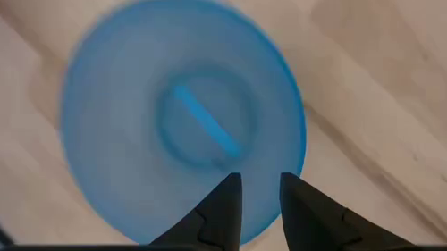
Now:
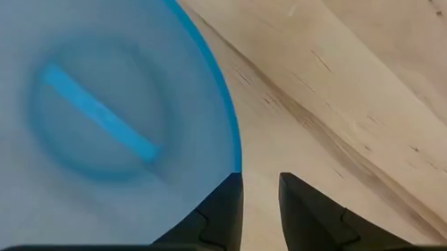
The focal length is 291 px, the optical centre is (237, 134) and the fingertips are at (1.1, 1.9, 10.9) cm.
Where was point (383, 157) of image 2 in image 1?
[389, 162]
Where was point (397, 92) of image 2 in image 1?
[397, 113]
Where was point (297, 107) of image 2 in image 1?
[325, 123]
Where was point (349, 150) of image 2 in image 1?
[362, 156]
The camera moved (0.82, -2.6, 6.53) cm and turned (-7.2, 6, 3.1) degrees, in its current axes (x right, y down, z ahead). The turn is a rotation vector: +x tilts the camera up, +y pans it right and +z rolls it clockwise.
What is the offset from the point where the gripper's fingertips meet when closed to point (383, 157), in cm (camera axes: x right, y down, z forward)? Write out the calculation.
Same point in image 1: (389, 162)
Lens distortion: small
Without the rotation = (389, 162) rotated by (7.2, -6, -3.1) degrees = (352, 118)
Disparity in y = 118 - 157 = -39 px
Pixels from centre = 118 - 134 = -16 px
Depth = (focal length × move down - pixels from centre × move ahead) / disparity = (291 × (-2.6) - (-16) × 6.53) / (-39) = (-756.6 - (-104.48)) / (-39) = -652.12 / (-39) = 16.7 cm
Right of the camera = (x - centre x) × depth / focal length = (383 - 237) × 16.7 / 291 = 8.4 cm
Down from the camera = (y - centre y) × depth / focal length = (157 - 134) × 16.7 / 291 = 1.3 cm
From the fingertips = (right, down, depth) - fingertips = (8.4, 1.3, 16.7) - (1.1, 1.9, 10.9) = (7.3, -0.6, 5.8) cm
Between the fingers? no
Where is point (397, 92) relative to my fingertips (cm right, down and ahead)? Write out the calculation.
Same point in image 1: (397, 113)
Lens distortion: small
Without the rotation = (397, 113) rotated by (7.2, -6, -3.1) degrees = (360, 70)
Disparity in x = 360 - 397 = -37 px
Pixels from centre = 360 - 237 = 123 px
Depth = (focal length × move right - pixels from centre × move ahead) / disparity = (291 × 0.82 - 123 × 6.53) / (-37) = (238.62 - 803.19) / (-37) = -564.57 / (-37) = 15.3 cm
Right of the camera = (x - centre x) × depth / focal length = (397 - 237) × 15.3 / 291 = 8.4 cm
Down from the camera = (y - centre y) × depth / focal length = (92 - 134) × 15.3 / 291 = -2.2 cm
From the fingertips = (right, down, depth) - fingertips = (8.4, -2.2, 15.3) - (1.1, 1.9, 10.9) = (7.3, -4.1, 4.4) cm
Between the fingers? no
